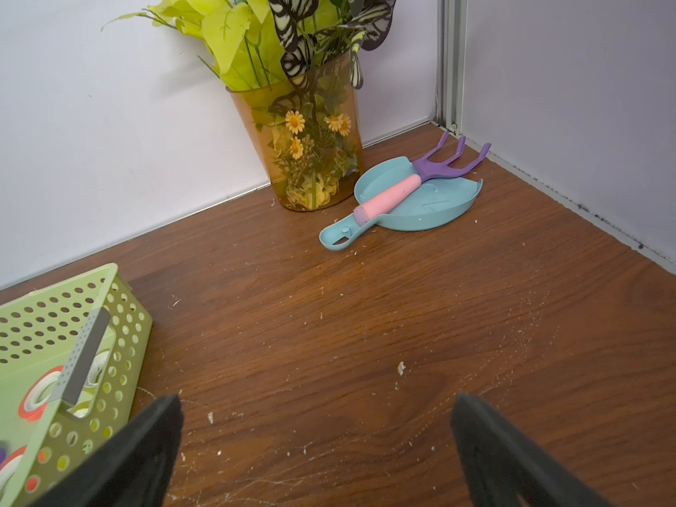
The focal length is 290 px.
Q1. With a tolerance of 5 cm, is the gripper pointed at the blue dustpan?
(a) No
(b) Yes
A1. (a) No

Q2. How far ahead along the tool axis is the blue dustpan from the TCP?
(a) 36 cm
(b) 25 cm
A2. (b) 25 cm

